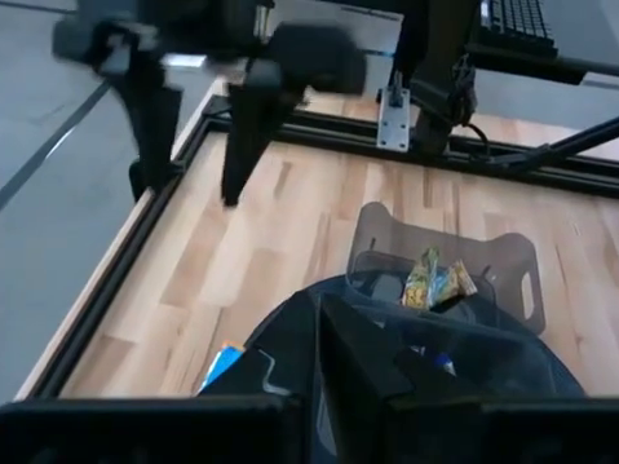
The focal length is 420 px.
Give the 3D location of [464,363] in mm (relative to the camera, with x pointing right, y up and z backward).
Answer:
(159, -136, -441)

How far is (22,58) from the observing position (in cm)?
234.5

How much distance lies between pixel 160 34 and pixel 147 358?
332mm

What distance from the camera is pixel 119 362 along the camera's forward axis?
42.7 centimetres

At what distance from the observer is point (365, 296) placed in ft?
1.662

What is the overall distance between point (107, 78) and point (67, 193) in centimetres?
172.9

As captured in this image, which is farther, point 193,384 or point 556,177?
point 556,177

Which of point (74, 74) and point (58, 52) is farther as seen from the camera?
point (74, 74)

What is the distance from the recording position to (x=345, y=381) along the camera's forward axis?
0.255 feet

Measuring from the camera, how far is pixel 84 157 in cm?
185.4

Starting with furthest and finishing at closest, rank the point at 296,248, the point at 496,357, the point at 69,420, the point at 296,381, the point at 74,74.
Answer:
the point at 74,74, the point at 296,248, the point at 496,357, the point at 296,381, the point at 69,420

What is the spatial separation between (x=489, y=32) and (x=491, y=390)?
2.243ft

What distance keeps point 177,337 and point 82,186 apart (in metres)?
1.559

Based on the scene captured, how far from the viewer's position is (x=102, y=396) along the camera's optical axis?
1.324ft

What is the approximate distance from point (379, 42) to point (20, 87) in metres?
2.205

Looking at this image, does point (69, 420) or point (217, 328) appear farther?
point (217, 328)

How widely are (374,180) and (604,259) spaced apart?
32.6 centimetres

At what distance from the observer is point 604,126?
2.001 ft

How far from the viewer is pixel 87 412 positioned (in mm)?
33

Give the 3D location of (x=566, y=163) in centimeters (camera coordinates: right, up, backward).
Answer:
(40.9, 10.9, -69.8)

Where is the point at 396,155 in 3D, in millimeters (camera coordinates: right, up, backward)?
(138, 123, -688)

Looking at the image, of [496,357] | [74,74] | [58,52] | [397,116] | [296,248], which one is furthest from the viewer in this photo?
[74,74]

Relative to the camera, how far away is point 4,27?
2561mm
